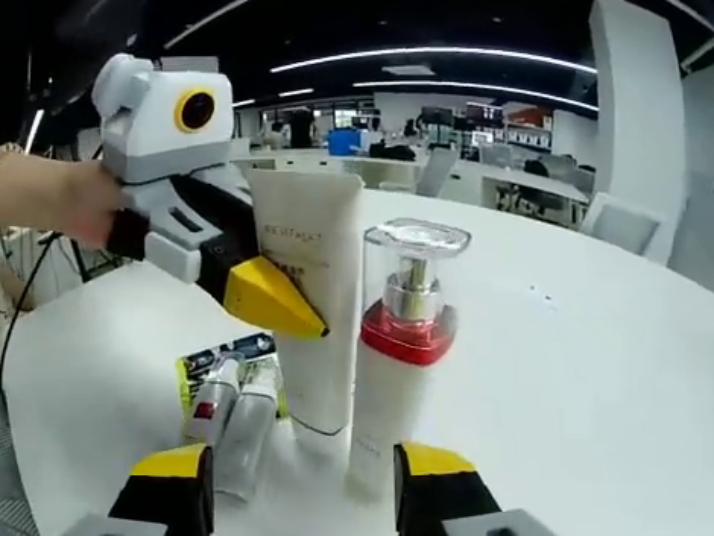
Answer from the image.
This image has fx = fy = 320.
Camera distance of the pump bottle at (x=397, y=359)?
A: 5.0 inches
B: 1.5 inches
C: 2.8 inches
A
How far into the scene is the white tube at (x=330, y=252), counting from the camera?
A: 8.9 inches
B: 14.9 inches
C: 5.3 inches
C
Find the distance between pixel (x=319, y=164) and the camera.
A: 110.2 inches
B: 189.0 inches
A
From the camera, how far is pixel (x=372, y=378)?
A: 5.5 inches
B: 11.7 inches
A
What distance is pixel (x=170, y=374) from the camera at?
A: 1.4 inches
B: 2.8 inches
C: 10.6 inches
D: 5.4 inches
C
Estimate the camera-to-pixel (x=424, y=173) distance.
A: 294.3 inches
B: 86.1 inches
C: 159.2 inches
B
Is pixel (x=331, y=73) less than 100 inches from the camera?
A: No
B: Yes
A
